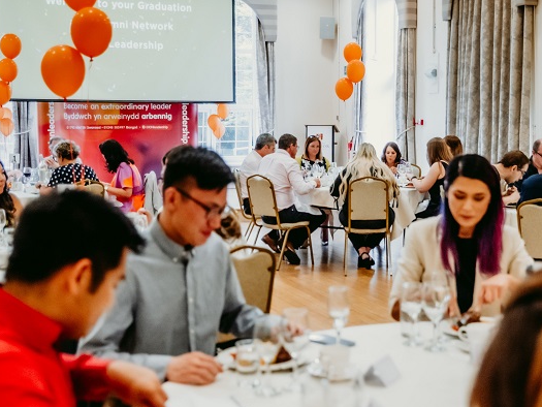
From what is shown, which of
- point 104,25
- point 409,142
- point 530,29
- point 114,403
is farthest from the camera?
point 409,142

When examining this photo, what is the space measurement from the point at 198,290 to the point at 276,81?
33.9 feet

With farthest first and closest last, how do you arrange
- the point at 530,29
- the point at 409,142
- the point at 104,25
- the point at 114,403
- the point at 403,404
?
the point at 409,142 > the point at 530,29 > the point at 104,25 > the point at 114,403 > the point at 403,404

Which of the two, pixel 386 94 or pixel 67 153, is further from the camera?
pixel 386 94

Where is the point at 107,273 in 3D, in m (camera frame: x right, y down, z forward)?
(-0.31, 0.13, 1.41)

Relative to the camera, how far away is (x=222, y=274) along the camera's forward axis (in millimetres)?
2390

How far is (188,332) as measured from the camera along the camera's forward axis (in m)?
2.26

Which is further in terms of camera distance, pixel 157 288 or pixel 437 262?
pixel 437 262

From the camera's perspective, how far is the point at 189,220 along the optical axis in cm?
219

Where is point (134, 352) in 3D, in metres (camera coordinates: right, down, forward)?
(-0.41, 0.44, 2.21)

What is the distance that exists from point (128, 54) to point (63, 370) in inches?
361

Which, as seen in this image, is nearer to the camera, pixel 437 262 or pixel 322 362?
pixel 322 362

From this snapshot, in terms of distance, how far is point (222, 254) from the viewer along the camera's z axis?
242cm

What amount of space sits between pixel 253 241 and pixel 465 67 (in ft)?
11.5

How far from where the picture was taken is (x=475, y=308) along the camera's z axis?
2338 millimetres

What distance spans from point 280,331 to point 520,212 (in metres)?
3.56

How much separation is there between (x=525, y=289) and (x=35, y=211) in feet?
2.98

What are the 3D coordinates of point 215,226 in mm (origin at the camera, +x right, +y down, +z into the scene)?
(-164, 68, 2186)

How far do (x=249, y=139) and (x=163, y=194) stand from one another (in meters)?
10.4

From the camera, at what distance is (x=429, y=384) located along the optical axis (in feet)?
6.09

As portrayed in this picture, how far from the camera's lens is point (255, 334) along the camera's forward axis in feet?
6.48

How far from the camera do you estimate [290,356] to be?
1.93 metres

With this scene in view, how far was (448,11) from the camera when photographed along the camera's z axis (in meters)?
9.72
